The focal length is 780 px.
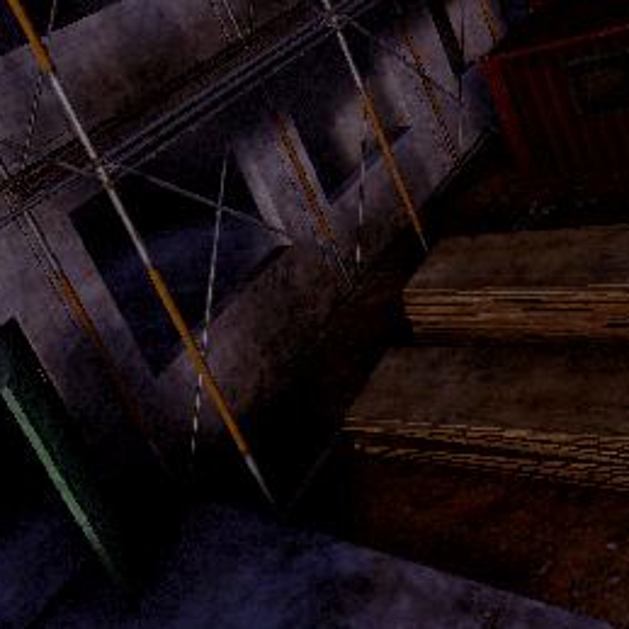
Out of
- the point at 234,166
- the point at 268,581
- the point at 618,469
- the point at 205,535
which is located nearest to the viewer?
the point at 618,469

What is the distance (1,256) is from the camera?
25.0ft

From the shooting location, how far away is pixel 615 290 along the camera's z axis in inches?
308

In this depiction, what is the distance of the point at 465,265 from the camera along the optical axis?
9.29m

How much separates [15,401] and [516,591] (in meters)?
4.41

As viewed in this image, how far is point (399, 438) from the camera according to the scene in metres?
8.49

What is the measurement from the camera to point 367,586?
24.3 ft

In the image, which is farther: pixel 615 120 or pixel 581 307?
pixel 615 120

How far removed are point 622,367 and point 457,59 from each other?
1128cm

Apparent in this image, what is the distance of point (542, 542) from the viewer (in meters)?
7.30

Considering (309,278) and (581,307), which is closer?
(581,307)

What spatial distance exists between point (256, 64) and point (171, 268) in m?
7.66

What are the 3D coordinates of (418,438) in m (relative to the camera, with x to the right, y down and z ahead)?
(1.02, 1.15, 8.37)

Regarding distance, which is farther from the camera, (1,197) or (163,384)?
(163,384)

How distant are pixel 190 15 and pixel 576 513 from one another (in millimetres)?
7001

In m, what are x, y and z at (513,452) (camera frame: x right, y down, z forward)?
(1.79, 1.17, 7.70)

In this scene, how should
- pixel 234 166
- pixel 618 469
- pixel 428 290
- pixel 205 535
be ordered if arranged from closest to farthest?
pixel 618 469, pixel 205 535, pixel 428 290, pixel 234 166

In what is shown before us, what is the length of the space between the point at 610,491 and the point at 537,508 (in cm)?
66

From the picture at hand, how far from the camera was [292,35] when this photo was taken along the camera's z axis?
835 cm

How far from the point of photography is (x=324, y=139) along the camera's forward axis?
50.0 ft

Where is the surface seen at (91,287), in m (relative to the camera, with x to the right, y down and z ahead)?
(-2.45, -0.34, 8.44)

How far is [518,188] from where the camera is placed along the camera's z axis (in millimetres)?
12055

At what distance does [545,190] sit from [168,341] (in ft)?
20.2
